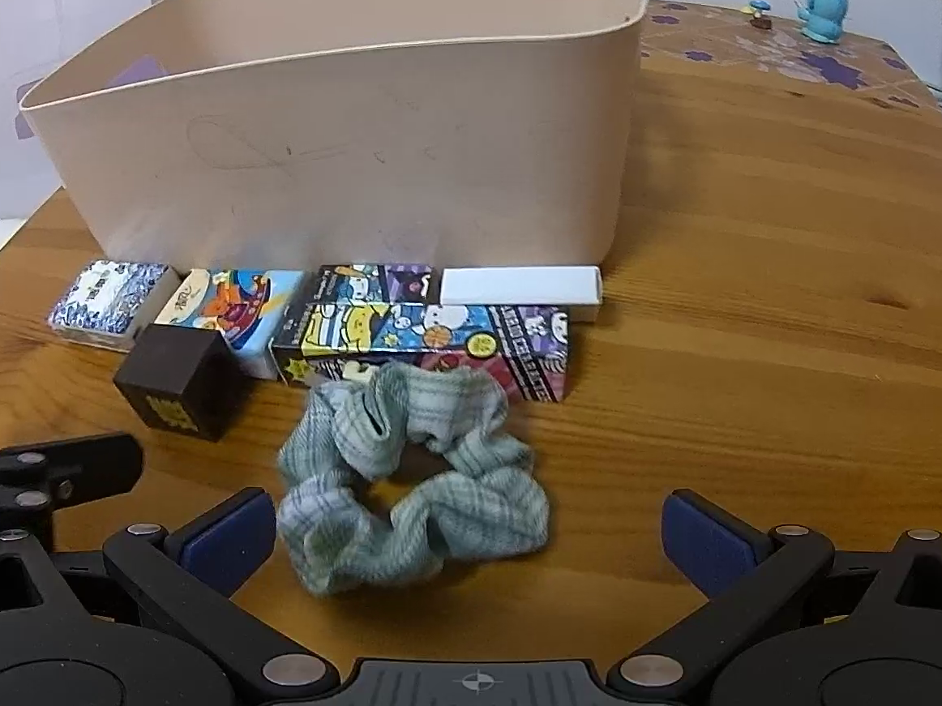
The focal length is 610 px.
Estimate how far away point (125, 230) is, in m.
0.26
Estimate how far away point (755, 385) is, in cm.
22.0
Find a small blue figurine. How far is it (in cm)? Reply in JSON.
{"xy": [825, 6], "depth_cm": 44.9}
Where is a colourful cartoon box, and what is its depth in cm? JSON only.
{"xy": [239, 302], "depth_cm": 24.4}
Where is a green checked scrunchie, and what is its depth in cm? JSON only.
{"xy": [478, 511], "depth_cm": 16.3}
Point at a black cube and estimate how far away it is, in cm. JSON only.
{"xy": [181, 379], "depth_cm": 20.6}
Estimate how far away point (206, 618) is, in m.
0.07
